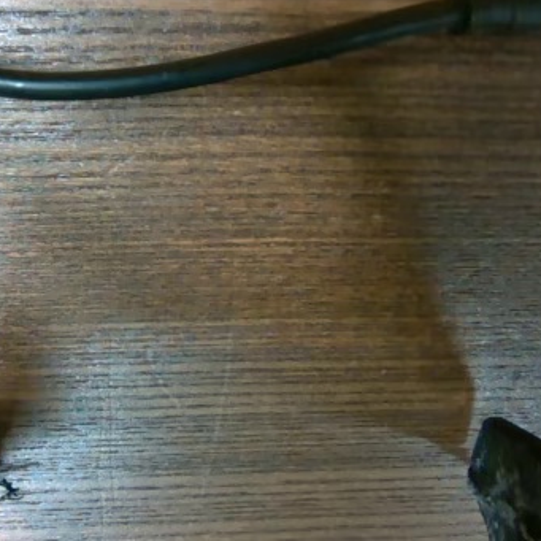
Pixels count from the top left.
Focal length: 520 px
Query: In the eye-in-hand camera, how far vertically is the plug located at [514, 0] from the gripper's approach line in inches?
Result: Up by 2.9 inches
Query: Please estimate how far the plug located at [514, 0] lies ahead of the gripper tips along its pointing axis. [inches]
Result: 0.3 inches
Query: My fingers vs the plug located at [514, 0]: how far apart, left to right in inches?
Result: Right by 1.5 inches
